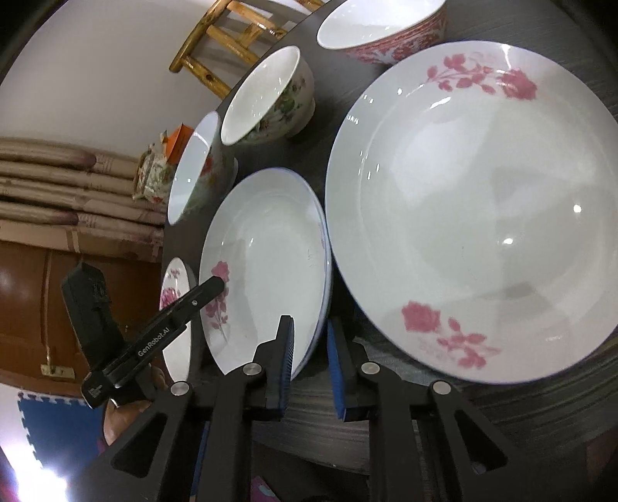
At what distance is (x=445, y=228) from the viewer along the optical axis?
0.099 metres

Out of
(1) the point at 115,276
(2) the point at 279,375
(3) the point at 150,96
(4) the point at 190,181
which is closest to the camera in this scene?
(2) the point at 279,375

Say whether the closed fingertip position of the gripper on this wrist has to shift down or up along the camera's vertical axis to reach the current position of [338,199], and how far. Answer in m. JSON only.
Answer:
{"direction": "up", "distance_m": 0.068}

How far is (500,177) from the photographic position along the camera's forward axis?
8.0cm

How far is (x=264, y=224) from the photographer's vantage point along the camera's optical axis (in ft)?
0.643

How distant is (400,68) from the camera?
9.3 centimetres

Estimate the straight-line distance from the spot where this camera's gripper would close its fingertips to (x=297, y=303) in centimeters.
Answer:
3.2

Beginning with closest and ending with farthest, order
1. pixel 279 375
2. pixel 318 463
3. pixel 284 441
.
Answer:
pixel 279 375, pixel 318 463, pixel 284 441

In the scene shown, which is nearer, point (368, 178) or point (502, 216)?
point (502, 216)

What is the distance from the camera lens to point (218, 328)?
20.5 cm

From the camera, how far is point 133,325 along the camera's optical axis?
80.3 centimetres

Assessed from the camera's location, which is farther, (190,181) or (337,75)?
(190,181)

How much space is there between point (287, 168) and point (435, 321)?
173 millimetres

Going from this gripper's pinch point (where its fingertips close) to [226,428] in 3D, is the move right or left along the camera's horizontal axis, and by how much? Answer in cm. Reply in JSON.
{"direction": "left", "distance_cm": 2.2}

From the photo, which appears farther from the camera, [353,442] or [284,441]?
[284,441]

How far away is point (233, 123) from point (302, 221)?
0.137 m

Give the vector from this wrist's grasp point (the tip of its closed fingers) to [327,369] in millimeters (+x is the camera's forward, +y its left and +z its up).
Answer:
(14, -12, -33)

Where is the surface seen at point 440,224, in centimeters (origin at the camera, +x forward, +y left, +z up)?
(10.1, -6.4, 1.8)

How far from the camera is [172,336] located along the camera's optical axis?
16.3 centimetres

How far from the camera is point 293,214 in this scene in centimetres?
17.2

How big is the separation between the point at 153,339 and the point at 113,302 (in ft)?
3.086

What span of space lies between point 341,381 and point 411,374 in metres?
0.056

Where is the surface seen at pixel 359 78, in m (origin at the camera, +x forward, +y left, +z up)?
(0.155, -0.045, 0.156)

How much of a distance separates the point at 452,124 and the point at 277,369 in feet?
0.474

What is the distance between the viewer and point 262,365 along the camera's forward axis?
0.266ft

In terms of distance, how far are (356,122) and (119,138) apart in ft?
3.201

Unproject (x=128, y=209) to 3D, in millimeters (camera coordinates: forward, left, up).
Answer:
(716, 690, 202)
